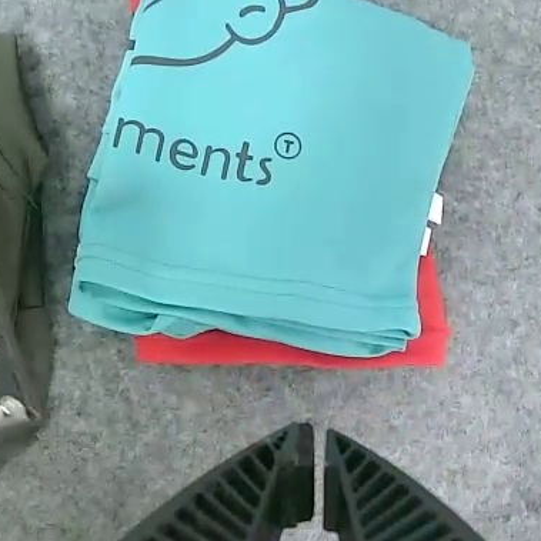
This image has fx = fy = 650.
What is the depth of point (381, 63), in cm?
28.6
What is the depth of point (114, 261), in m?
0.252
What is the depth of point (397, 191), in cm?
28.5
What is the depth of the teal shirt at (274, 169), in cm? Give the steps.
Real size ≈ 14.4 cm
Endpoints: (96, 150), (438, 187)
Size in the image = √((438 - 96)² + (187 - 150)²) = 344 px
Distance = focal length × real size / size in the image = 650 × 14.4 / 344 = 27.2 cm
